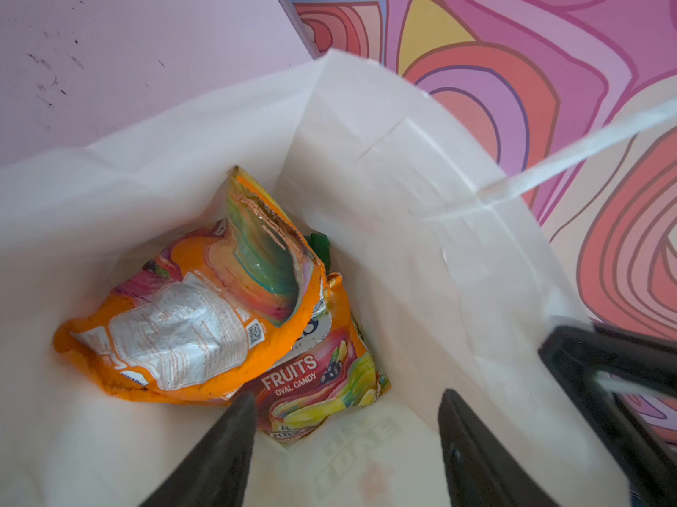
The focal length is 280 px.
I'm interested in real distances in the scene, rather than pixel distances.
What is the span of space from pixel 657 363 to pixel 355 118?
123 mm

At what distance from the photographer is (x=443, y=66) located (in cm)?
37.2

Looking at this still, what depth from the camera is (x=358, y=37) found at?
0.437 m

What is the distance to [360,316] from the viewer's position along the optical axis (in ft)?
0.827

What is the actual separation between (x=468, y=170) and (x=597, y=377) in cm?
8.2

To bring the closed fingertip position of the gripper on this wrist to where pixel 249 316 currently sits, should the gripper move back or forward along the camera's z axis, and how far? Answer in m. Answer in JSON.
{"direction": "forward", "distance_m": 0.057}

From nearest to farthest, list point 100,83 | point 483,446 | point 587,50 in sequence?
point 483,446 → point 587,50 → point 100,83

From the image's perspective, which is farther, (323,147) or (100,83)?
(100,83)

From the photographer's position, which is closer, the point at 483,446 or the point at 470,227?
the point at 483,446

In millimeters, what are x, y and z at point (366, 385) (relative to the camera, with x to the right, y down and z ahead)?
(25, 107, 247)

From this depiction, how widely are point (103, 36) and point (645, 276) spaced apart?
2.182 feet

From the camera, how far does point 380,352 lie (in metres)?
0.244

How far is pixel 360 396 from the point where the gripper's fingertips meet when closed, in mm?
162

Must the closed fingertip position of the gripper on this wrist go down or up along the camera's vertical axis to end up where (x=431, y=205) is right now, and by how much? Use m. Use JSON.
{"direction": "up", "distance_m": 0.069}

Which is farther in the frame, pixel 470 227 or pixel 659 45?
pixel 659 45

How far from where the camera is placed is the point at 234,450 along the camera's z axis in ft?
0.273

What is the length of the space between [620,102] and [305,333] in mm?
367

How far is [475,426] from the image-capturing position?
0.235ft

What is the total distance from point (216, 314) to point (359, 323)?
0.459 ft

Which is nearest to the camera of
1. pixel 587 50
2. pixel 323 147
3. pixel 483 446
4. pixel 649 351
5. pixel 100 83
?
pixel 483 446

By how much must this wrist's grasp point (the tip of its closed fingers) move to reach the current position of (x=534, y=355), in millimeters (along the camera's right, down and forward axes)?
(81, -10, 23)

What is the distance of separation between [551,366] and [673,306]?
0.392m

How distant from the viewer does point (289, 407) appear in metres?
0.221

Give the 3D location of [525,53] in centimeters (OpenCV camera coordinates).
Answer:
(20.7, -20.7, 30.6)

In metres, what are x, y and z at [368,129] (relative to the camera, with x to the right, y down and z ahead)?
(0.011, -0.044, 0.107)

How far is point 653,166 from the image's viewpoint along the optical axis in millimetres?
281

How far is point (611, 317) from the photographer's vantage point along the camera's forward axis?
391mm
